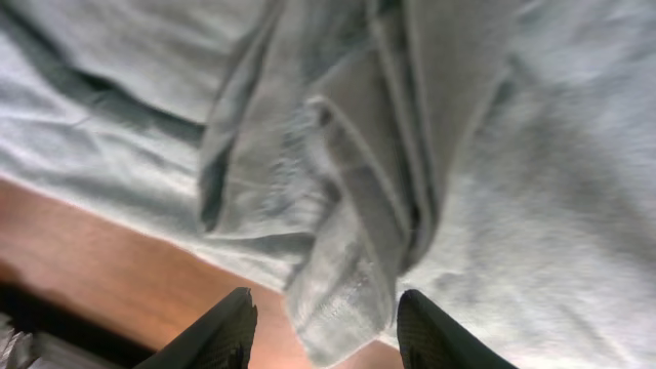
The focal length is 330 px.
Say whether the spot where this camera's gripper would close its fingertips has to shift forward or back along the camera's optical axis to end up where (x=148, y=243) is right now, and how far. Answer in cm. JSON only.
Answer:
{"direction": "forward", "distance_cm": 10.1}

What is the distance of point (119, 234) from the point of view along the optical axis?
197 mm

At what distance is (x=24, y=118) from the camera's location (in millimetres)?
138

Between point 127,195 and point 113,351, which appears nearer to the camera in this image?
point 127,195

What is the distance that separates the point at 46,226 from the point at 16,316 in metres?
0.12

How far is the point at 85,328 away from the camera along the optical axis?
0.28m

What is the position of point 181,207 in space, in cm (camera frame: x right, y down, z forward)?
(-6.7, 1.1, 15.5)

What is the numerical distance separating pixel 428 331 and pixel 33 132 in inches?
6.97

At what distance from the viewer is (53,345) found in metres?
0.27

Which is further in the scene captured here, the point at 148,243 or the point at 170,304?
the point at 170,304

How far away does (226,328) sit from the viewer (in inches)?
2.79

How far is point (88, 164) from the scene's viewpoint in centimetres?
15.2

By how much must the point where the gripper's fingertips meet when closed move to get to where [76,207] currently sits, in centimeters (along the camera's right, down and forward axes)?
(-14.4, -2.1, 9.6)

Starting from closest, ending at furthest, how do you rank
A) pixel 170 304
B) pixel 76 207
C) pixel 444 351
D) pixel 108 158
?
pixel 444 351 < pixel 108 158 < pixel 76 207 < pixel 170 304

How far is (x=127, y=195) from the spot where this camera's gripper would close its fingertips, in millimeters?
116

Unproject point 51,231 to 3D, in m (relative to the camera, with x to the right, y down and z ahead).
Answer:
(-0.175, 0.030, 0.211)

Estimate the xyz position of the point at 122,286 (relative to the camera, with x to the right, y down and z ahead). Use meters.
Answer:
(-0.142, 0.072, 0.231)

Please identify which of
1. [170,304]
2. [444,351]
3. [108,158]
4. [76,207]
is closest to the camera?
[444,351]

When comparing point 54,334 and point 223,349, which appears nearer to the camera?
point 223,349

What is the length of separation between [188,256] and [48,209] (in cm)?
9.0

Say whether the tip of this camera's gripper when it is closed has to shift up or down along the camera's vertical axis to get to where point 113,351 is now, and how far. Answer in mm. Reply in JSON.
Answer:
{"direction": "down", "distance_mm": 105}

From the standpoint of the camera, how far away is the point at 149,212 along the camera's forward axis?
0.16 meters

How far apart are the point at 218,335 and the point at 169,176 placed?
0.322 feet

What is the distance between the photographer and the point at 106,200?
158 millimetres

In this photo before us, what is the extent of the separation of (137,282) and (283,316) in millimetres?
103

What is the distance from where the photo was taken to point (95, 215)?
0.19 metres
